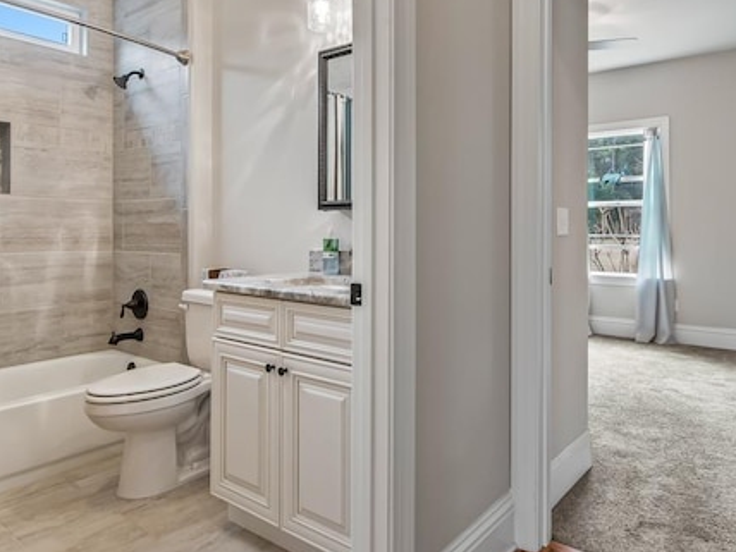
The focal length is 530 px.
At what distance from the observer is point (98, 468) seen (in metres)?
2.80

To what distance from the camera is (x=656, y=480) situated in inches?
90.9

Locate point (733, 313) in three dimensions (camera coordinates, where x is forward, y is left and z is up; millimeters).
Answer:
(4570, -3265, -335)

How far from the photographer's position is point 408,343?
54.6 inches

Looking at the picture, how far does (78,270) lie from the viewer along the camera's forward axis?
339 centimetres

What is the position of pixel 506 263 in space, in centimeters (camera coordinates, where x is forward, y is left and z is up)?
(179, -47, 4)

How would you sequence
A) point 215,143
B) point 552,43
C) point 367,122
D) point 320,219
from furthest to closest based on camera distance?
1. point 215,143
2. point 320,219
3. point 552,43
4. point 367,122

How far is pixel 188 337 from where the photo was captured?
108 inches

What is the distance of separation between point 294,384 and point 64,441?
62.0 inches

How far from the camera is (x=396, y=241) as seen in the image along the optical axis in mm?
1328

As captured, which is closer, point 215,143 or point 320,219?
point 320,219

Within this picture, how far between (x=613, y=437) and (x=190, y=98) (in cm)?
290

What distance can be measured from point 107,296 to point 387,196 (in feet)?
9.08

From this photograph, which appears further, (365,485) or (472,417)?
(472,417)

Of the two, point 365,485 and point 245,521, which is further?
point 245,521

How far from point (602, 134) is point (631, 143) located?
0.30 m

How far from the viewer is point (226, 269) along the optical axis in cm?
292

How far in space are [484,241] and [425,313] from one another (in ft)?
1.21

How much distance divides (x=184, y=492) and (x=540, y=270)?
180 centimetres

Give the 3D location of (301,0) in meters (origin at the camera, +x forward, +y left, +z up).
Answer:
(2.45, 0.31, 1.31)

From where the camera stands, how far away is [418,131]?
4.56 ft

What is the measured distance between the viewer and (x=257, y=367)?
76.4 inches

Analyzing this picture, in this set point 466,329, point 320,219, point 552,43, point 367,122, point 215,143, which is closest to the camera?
point 367,122
